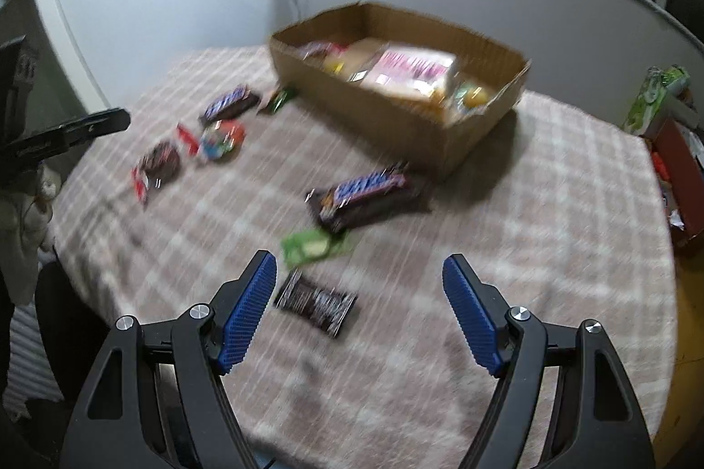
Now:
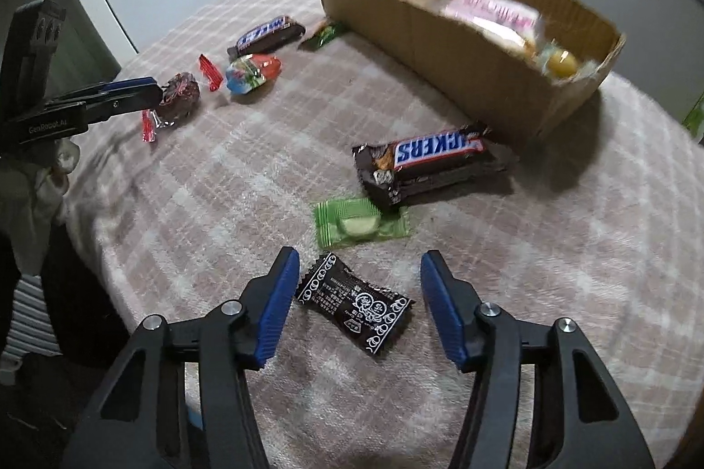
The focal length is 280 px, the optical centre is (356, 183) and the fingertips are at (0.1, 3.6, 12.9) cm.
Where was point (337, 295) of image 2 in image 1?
[303, 298]
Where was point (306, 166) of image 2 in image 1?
[273, 210]
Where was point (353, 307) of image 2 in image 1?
[315, 305]
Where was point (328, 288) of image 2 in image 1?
[296, 294]
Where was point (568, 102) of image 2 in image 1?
[465, 136]
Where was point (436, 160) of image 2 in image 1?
[364, 197]
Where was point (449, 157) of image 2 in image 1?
[373, 193]
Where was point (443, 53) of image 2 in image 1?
[366, 113]
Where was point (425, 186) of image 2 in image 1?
[361, 215]
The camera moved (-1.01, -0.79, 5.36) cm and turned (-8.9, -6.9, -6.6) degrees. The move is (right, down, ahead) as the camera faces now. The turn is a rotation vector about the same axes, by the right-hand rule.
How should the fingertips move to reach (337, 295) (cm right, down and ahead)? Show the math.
Match in image 1: (303, 298)
Lens distortion: small
Without the rotation = (303, 298) rotated by (8.9, 6.9, 6.6) degrees = (329, 244)
Disparity in y = 244 - 295 = -51 px
Pixels from centre = 244 - 183 = 61 px
Depth = (focal length × move down - pixels from centre × move ahead) / disparity = (280 × (-0.79) - 61 × 5.36) / (-51) = (-221.2 - 326.96) / (-51) = -548.16 / (-51) = 10.7 cm
Right of the camera ≈ -0.8 cm
Down from the camera ≈ 4.5 cm
From the fingertips = (right, down, depth) - fingertips = (-0.8, 4.5, 10.7) - (0.1, 3.6, 12.9) = (-0.9, 0.9, -2.2) cm
Between the fingers? yes
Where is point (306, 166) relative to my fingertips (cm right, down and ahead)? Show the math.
Match in image 1: (273, 210)
Lens distortion: small
Without the rotation = (273, 210) rotated by (8.9, 6.9, 6.6) degrees = (309, 159)
Disparity in y = 159 - 166 = -7 px, too small to triangulate
Depth ≈ 16.3 cm
Right of the camera = (x - centre x) × depth / focal length = (306 - 356) × 16.3 / 280 = -2.9 cm
Down from the camera = (y - centre y) × depth / focal length = (166 - 183) × 16.3 / 280 = -1.0 cm
From the fingertips = (right, down, depth) - fingertips = (-2.9, -1.0, 16.3) - (0.1, 3.6, 12.9) = (-3.0, -4.6, 3.4) cm
Between the fingers? no
